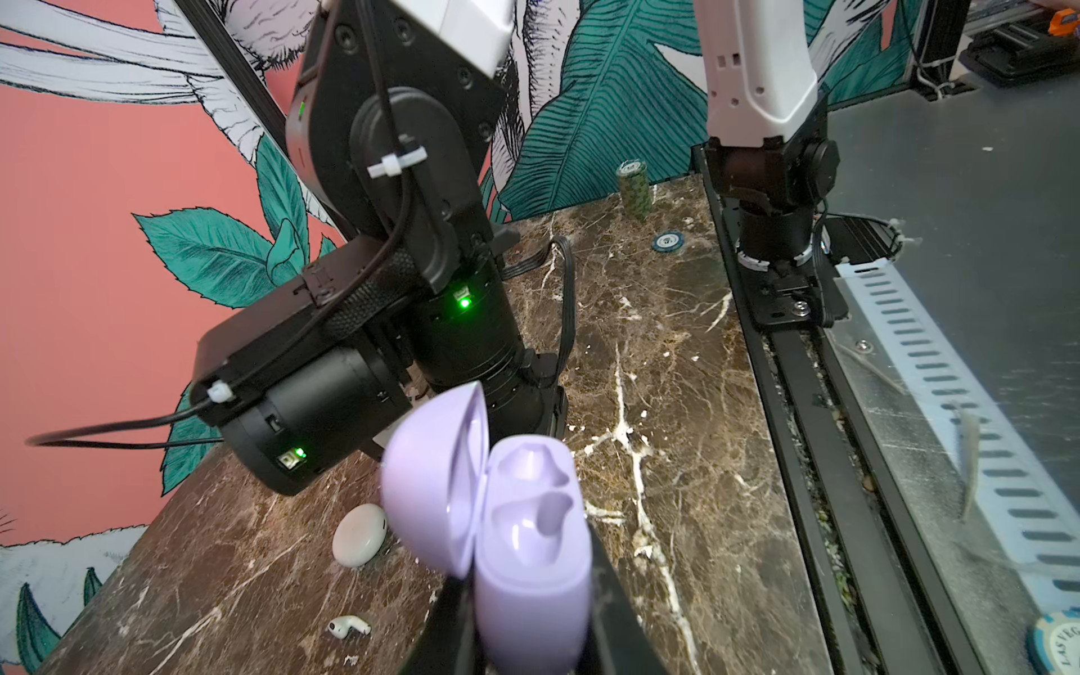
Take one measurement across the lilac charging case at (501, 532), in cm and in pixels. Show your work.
Real size ≈ 2.6 cm
Edges: (448, 573), (575, 477)
Apparent size = √((575 − 448)² + (573 − 477)²) = 159 px
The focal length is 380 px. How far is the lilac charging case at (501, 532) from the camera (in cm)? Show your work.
Distance from the camera = focal length × real size / apparent size = 380 × 2.6 / 159 = 6.2 cm
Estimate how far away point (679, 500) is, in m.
0.281
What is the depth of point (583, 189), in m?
0.724
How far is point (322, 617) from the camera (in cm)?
31.9
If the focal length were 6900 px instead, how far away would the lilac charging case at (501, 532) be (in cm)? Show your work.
Distance from the camera = focal length × real size / apparent size = 6900 × 2.6 / 159 = 112.8 cm
